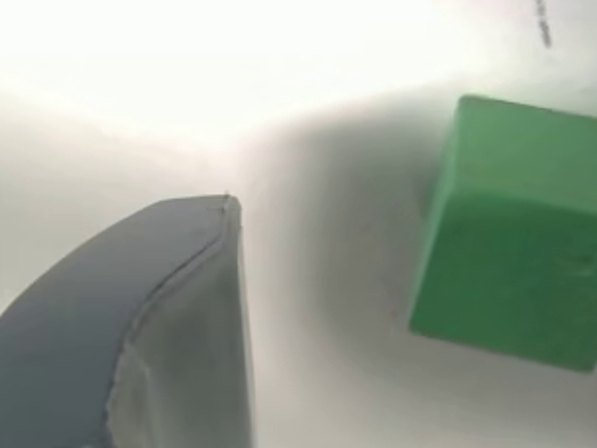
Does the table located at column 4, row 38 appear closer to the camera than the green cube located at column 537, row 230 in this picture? Nope
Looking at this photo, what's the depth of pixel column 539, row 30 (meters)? 0.168 meters
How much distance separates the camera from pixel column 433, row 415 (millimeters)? 243 millimeters
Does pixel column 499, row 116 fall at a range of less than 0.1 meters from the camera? Nope
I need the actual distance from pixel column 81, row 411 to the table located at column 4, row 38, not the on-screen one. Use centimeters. 14.5 centimeters
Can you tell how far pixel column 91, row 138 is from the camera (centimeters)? 20.8 centimeters
